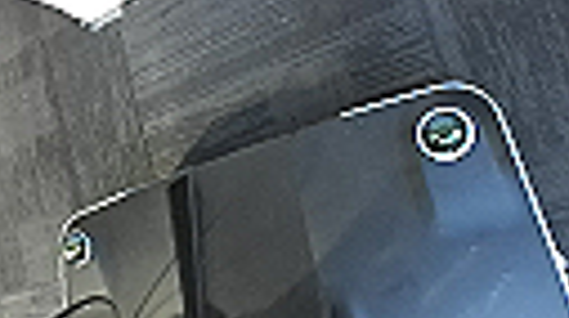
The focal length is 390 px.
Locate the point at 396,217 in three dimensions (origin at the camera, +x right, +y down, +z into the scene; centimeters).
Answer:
(11.9, 6.2, 41.5)

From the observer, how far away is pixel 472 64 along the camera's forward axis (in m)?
0.65

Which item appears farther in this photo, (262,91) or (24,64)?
(24,64)

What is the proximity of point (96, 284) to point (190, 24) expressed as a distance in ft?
1.90

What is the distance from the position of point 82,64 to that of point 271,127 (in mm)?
584

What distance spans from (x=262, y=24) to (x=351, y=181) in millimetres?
491

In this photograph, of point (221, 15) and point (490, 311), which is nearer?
point (490, 311)

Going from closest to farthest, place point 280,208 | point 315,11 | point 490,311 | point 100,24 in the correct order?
point 490,311 → point 280,208 → point 315,11 → point 100,24

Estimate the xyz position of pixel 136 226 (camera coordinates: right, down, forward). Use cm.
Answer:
(-21.6, 9.8, 56.8)

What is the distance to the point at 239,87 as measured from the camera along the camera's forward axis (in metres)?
0.82

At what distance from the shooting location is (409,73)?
0.69 metres

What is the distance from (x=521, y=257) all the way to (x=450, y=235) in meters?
0.06

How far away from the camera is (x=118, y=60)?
3.184 ft

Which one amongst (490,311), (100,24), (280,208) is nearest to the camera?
(490,311)

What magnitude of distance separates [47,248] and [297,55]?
0.86m

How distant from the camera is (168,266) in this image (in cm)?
53.7

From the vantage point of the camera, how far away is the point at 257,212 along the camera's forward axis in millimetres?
527

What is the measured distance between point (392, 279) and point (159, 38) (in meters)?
0.77

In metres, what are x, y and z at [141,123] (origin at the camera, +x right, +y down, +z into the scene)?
(-0.342, -0.086, 0.931)

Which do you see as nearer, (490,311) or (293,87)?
(490,311)

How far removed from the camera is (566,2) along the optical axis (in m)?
0.59

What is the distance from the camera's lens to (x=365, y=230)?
0.43 meters

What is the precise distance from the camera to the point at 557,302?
13.66 inches
